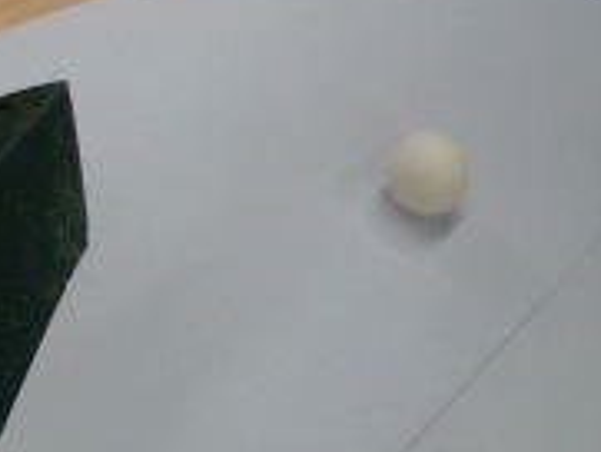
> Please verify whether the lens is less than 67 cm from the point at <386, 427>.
yes
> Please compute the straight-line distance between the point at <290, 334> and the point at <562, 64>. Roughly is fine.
28 cm
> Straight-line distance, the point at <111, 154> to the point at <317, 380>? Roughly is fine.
15 cm
